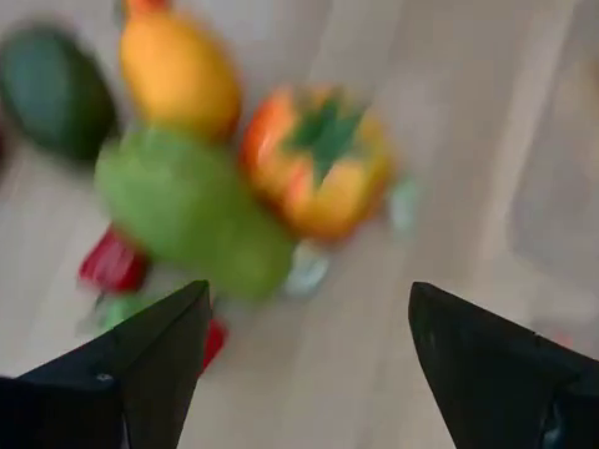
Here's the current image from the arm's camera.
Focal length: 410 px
[INFO] far object the surface at <14, 243> vs the surface at <595, 318>: surface at <595, 318>
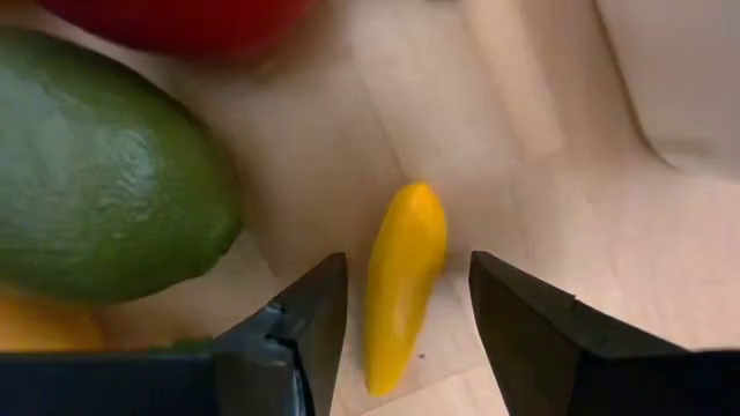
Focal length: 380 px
[INFO] far object the surface at <172, 139> vs the surface at <409, 156>: surface at <409, 156>
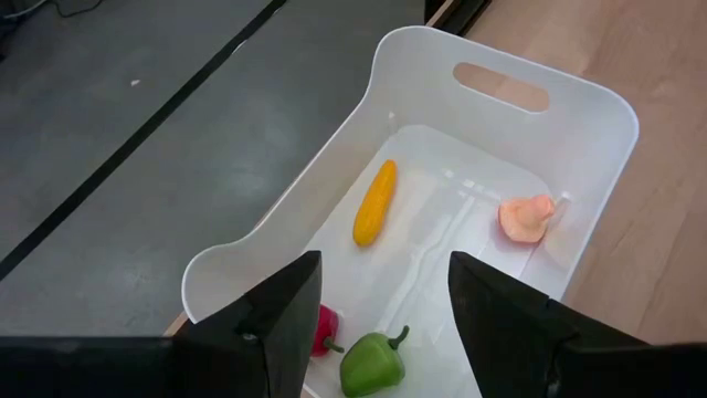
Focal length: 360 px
[INFO] far object the surface at <245, 121> vs the surface at <472, 206>: surface at <245, 121>
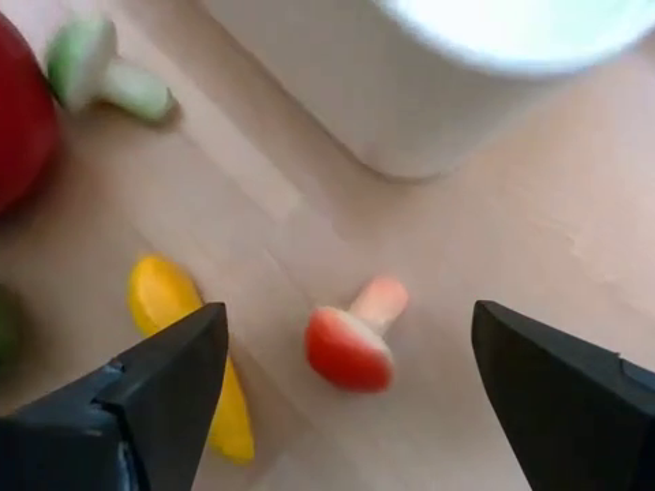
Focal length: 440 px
[INFO] far object the surface at <414, 179> vs the surface at <124, 413>: surface at <414, 179>
